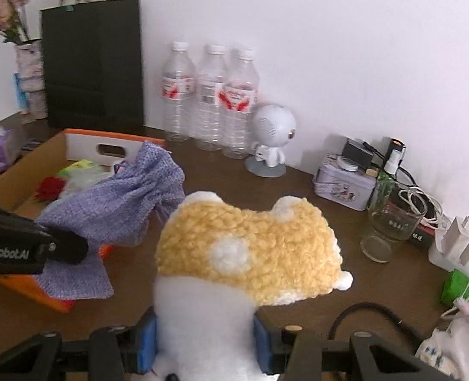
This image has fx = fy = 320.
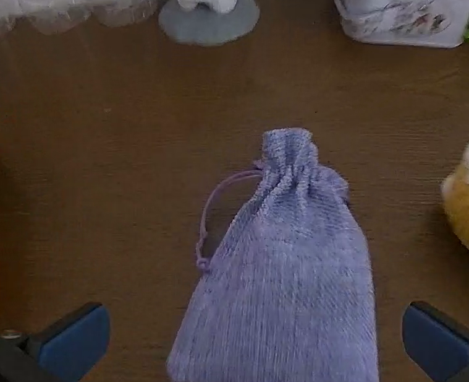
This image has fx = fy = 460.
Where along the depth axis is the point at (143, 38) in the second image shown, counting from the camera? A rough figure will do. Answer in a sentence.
The point at (143, 38) in the second image shown has a depth from the camera of 353mm.
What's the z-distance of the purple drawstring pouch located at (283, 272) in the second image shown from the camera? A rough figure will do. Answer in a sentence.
The distance between the lens and the purple drawstring pouch located at (283, 272) in the second image shown is 196mm.
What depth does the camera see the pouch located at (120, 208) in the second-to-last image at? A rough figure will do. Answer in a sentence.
The distance from the camera to the pouch located at (120, 208) in the second-to-last image is 175mm.
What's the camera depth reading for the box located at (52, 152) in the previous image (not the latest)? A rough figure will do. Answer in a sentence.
As far as I can tell, the box located at (52, 152) in the previous image (not the latest) is 535mm from the camera.
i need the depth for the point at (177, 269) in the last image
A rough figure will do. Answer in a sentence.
The distance between the lens and the point at (177, 269) in the last image is 240mm.
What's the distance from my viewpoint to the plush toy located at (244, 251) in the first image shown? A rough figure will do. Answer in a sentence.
The image puts the plush toy located at (244, 251) in the first image shown at a depth of 130mm.
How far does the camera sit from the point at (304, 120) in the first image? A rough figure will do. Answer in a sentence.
From the lens, the point at (304, 120) in the first image is about 603mm away.
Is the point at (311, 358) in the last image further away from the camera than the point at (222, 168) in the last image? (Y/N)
N
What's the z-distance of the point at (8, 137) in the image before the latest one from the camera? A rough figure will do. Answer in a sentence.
The camera sees the point at (8, 137) in the image before the latest one at a depth of 544mm.
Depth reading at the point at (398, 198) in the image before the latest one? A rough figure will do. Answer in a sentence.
The distance between the lens and the point at (398, 198) in the image before the latest one is 456mm.
